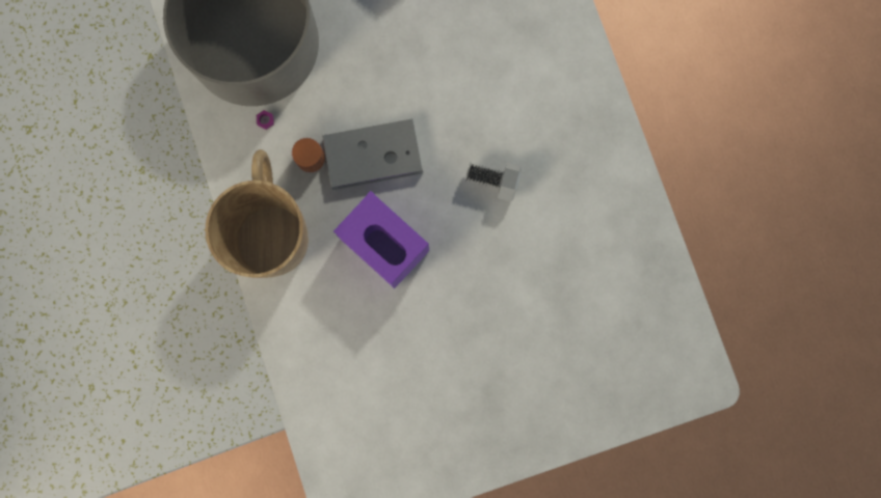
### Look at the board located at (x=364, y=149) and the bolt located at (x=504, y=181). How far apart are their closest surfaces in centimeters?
Roughly 4.1 cm.

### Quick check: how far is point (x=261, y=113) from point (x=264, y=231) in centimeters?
Roughly 11.6 cm.

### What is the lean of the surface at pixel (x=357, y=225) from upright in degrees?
Roughly 90 degrees.

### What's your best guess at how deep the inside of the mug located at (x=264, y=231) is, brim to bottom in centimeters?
Roughly 8.3 cm.

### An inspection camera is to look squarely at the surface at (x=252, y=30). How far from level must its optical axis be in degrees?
Roughly 90 degrees.

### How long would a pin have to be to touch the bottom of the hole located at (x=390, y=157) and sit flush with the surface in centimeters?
Roughly 1.0 cm.

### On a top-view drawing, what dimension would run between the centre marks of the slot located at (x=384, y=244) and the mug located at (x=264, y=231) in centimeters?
Roughly 11.3 cm.

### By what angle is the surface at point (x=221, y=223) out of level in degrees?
Roughly 85 degrees.

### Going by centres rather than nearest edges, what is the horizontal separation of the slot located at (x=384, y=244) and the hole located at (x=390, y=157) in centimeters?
Roughly 9.0 cm.

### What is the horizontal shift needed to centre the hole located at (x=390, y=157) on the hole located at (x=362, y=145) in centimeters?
Roughly 3.0 cm.

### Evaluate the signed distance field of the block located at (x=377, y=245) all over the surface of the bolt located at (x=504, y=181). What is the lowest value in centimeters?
Roughly 7.1 cm.

